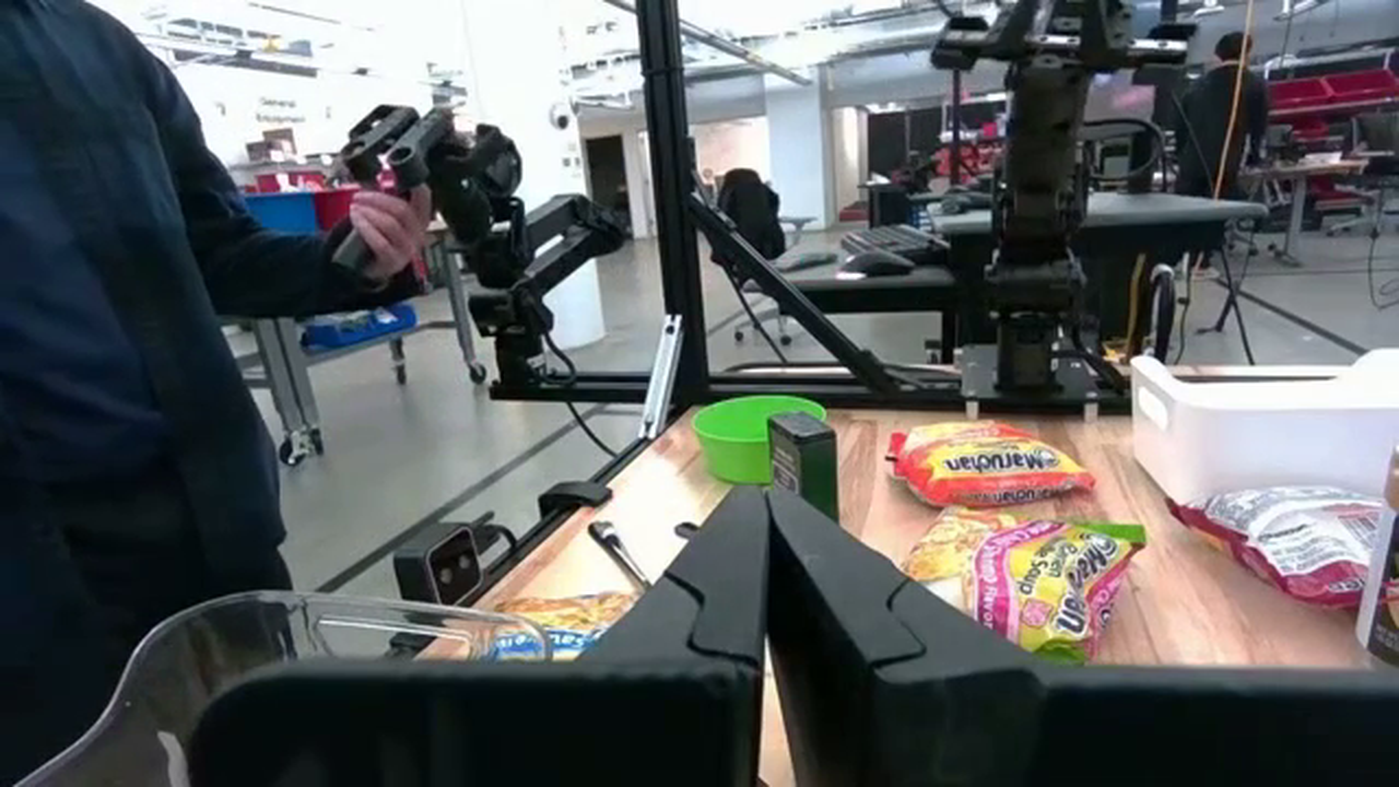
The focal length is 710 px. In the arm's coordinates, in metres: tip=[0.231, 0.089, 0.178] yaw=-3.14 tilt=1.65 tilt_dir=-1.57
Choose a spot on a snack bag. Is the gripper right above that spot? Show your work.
Snack bag: at (1295, 532)
Where the gripper would land: below the image
Error right in the image ≈ 0.305 m
Error up in the image ≈ 0.258 m
Image right, in the arm's axes = (cos(yaw), sin(yaw)) = (cos(-3.14), sin(-3.14)) = (-1.000, -0.002)
Image up, in the arm's axes = (-sin(yaw), cos(yaw)) = (0.002, -1.000)
Move = error right · image right + error up · image up = 0.305 · (-1.000, -0.002) + 0.258 · (0.002, -1.000) = (-0.304, -0.259) m
New position = tip + move = (0.231, 0.089) + (-0.304, -0.259) = (-0.073, -0.170) m
Length of the move = √((-0.304)² + (-0.259)²) = 0.399 m
Lined up (within 0.02 m)? 0.399 ≥ 0.02, so no
